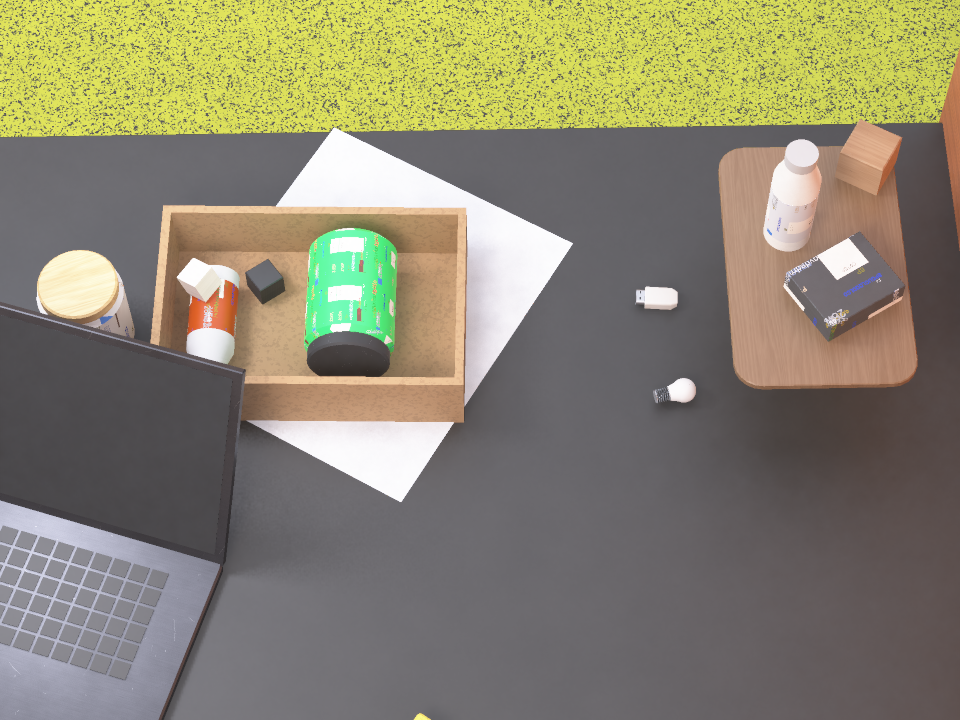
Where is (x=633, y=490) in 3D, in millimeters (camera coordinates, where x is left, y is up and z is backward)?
(-147, -125, -2280)

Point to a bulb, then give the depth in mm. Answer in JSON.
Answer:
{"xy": [676, 391], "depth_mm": 2310}

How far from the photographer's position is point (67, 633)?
7.207ft

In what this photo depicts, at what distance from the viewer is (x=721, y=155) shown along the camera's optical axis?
2469mm

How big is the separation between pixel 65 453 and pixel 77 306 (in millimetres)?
146

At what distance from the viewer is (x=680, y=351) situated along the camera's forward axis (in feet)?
7.72

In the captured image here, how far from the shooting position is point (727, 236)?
7.437 feet

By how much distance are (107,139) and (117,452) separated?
430 mm

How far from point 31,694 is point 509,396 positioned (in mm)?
539

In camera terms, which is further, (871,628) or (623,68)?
(623,68)

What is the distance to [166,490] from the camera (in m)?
2.20

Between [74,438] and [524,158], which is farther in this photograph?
[524,158]

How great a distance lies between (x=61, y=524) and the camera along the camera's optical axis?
2.25 meters

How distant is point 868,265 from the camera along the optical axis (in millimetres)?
2218

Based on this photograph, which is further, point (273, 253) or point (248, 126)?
point (248, 126)

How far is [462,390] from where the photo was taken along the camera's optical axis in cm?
226.1

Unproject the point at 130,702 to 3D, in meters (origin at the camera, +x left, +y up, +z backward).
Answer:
(0.318, -0.311, -2.164)

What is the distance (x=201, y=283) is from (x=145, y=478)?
21.5 cm
